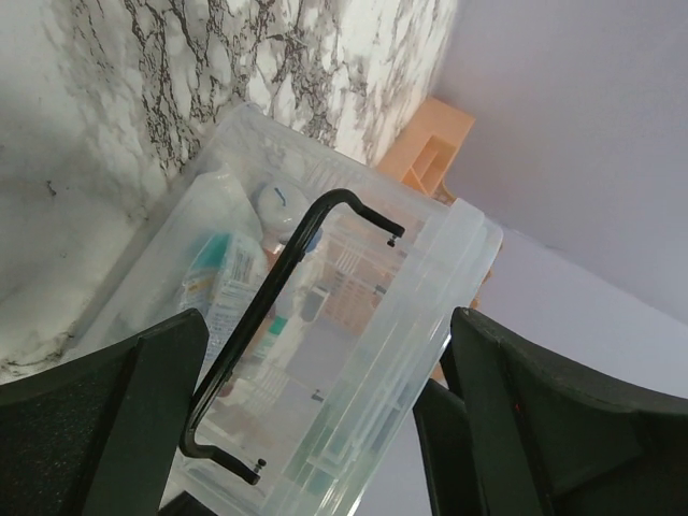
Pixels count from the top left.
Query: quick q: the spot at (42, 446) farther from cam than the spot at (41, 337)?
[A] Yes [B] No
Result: B
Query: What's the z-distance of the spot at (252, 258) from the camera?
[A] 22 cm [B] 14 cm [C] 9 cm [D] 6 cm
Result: A
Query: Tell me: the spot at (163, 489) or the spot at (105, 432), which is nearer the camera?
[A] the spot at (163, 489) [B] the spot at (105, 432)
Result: B
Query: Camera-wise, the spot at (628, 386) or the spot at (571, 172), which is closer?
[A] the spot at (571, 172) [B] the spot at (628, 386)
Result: B
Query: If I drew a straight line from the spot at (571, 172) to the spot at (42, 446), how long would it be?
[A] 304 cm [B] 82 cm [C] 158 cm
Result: B
